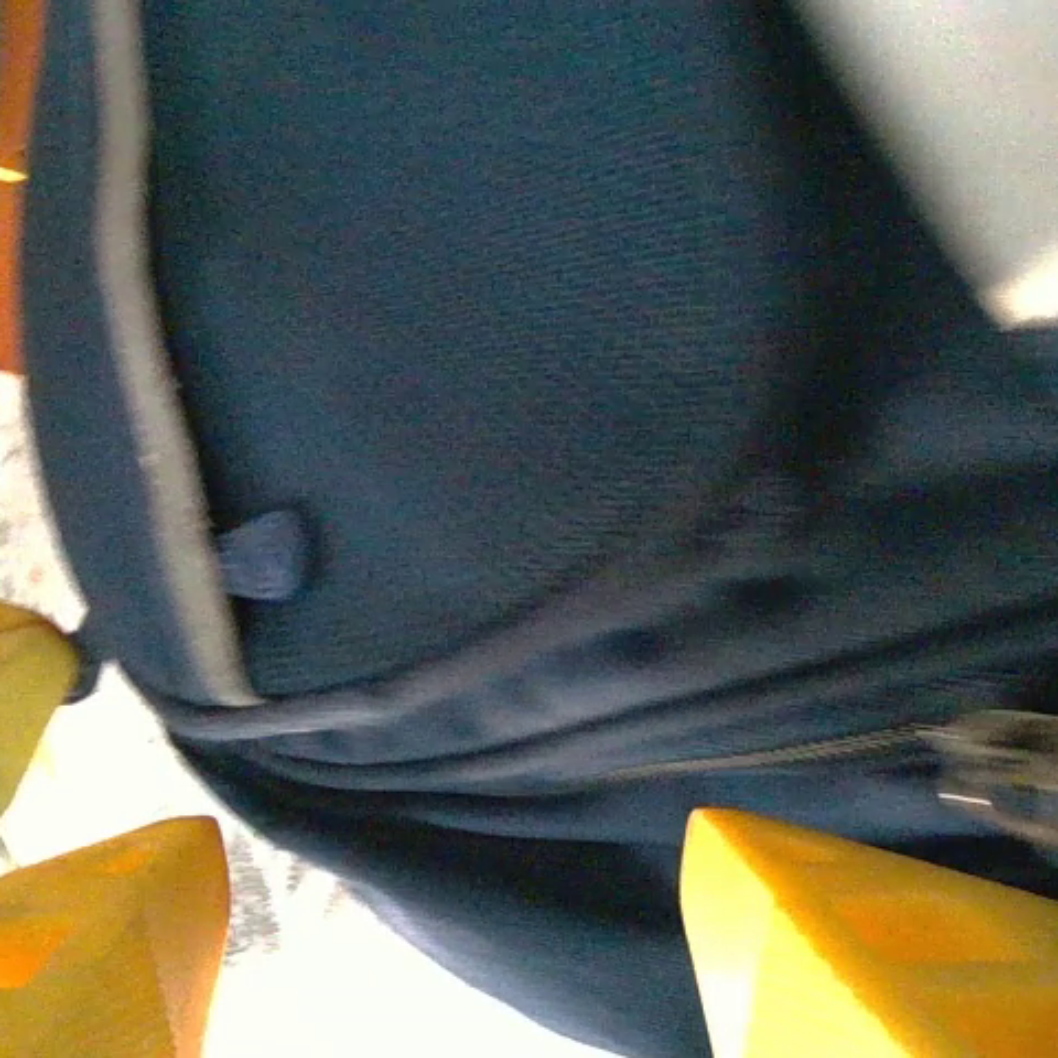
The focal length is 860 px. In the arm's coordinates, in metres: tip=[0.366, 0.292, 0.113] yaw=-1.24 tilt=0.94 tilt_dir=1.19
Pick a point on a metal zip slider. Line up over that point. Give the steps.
Metal zip slider: pixel (1019, 772)
Where the gripper would land: (659, 801)
Gap right in the image ≈ 0.045 m
Gap up in the image ≈ 0.008 m
Image right, in the arm's axes = (cos(yaw), sin(yaw)) = (cos(-1.24), sin(-1.24)) = (0.325, -0.946)
Image up, in the arm's axes = (-sin(yaw), cos(yaw)) = (0.946, 0.325)
Move = gap right * image right + gap up * image up = 0.045 * (0.325, -0.946) + 0.008 * (0.946, 0.325) = (0.022, -0.040) m
Target = tip + move = (0.366, 0.292) + (0.022, -0.040) = (0.388, 0.252) m
Distance to move = sqrt(0.022^2 + (-0.040)^2) = 0.046 m
Lined up to begin with (within 0.02 m)? 0.046 >= 0.02, so no
